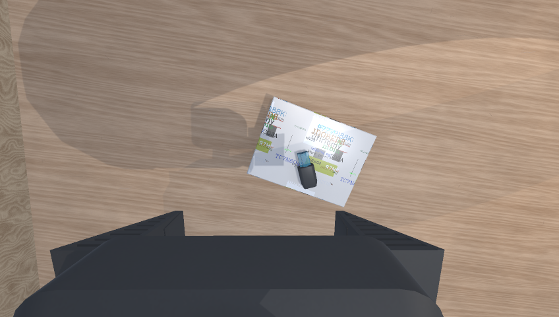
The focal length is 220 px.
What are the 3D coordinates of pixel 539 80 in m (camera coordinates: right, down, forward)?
(0.310, -0.093, 0.260)

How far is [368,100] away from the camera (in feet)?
0.859

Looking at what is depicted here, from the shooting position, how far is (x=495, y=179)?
286 millimetres

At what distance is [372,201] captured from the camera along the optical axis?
0.953 feet

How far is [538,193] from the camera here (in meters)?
0.291

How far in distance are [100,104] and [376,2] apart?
1.103 ft

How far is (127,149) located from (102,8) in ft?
0.508

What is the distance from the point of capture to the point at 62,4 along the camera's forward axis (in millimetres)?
235

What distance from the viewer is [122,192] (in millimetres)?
282

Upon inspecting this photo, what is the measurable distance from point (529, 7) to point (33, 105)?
0.577 metres

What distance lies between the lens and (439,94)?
262 millimetres

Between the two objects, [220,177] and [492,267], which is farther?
[492,267]

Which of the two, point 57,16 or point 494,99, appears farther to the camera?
point 494,99

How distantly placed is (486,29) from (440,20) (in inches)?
2.17

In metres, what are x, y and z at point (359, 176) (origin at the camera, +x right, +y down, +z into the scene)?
(0.104, 0.023, 0.282)

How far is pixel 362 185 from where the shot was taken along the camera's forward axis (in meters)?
0.285

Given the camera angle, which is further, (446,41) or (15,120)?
(15,120)
